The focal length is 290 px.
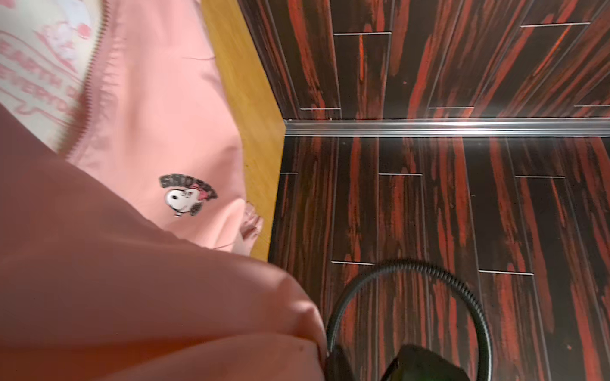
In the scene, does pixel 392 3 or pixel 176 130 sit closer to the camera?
pixel 176 130

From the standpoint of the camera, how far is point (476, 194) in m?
0.701

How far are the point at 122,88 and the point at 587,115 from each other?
37.78 inches

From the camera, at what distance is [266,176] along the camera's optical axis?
659 millimetres

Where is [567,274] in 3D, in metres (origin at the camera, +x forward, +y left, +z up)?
(0.599, -0.571, -0.171)

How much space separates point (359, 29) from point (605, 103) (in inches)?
23.90

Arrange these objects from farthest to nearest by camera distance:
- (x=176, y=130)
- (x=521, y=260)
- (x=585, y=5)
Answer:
(x=521, y=260) → (x=585, y=5) → (x=176, y=130)

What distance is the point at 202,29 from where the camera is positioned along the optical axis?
0.919 feet

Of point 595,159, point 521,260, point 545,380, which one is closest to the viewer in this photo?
point 545,380

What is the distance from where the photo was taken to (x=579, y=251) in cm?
61.2

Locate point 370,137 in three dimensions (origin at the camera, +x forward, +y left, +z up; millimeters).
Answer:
(815, -189, 137)

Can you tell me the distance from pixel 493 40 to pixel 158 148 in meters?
0.601

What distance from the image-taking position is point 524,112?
705 mm

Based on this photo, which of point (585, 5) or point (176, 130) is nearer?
point (176, 130)

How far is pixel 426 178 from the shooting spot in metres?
0.738

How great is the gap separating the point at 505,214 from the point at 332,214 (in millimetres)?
415

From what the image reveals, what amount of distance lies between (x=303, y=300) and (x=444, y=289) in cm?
63.5

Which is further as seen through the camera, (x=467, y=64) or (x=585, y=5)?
(x=467, y=64)

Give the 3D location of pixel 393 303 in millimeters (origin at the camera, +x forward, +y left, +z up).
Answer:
(639, -201, -240)

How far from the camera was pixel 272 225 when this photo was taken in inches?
30.07

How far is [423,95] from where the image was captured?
0.695 meters

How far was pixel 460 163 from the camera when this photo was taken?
74.0 cm

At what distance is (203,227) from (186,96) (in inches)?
4.59
